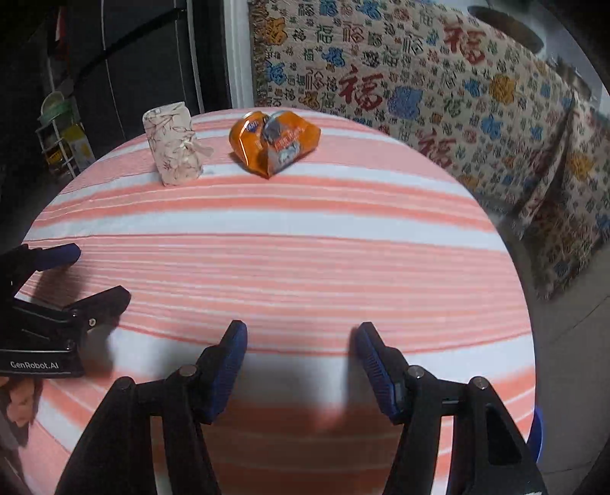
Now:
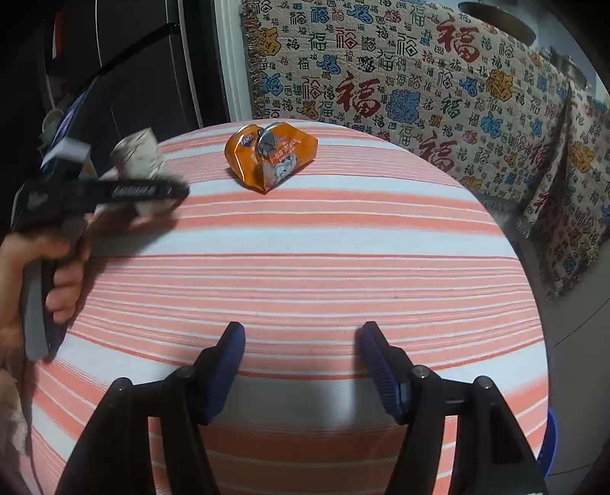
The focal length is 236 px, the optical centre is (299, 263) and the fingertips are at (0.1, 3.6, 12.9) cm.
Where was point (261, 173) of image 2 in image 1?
[266, 159]
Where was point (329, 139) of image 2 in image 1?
[332, 130]
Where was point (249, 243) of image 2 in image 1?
[251, 224]
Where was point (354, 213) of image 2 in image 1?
[354, 201]
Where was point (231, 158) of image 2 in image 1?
[235, 142]
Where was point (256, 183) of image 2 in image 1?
[260, 168]
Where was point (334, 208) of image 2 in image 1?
[335, 196]
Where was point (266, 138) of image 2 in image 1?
[272, 124]
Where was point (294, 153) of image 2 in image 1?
[298, 141]
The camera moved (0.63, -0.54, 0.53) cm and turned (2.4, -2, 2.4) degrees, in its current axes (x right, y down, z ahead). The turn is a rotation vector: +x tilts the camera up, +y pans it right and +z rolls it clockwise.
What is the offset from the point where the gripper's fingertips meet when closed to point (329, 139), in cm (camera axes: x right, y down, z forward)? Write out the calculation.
Match in image 1: (332, 130)
Lens distortion: too large to triangulate
Depth by eye ≈ 29.0 cm
Right of the camera ≈ 4.2 cm
Down from the camera ≈ -17.0 cm
From the fingertips = (right, down, depth) − fingertips = (4.2, -17.0, 29.0) − (0.1, 3.6, 12.9) = (4.1, -20.6, 16.1) cm
Would closing now pinch that exact spot? no
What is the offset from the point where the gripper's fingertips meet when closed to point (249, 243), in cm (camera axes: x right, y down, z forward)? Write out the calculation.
Match in image 1: (251, 224)
Lens distortion: small
With the camera's turn undone = (251, 224) rotated by (-2.4, 2, -2.4) degrees = (258, 236)
Parallax in x = 258 − 249 = 9 px, too small to triangulate
Depth by eye ≈ 16.9 cm
Right of the camera = (x − centre x) × depth / focal length = (249 − 299) × 16.9 / 236 = -3.6 cm
Down from the camera = (y − centre y) × depth / focal length = (243 − 263) × 16.9 / 236 = -1.4 cm
From the fingertips = (right, down, depth) − fingertips = (-3.6, -1.4, 16.9) − (0.1, 3.6, 12.9) = (-3.7, -5.0, 4.0) cm
Would closing now pinch that exact spot? no
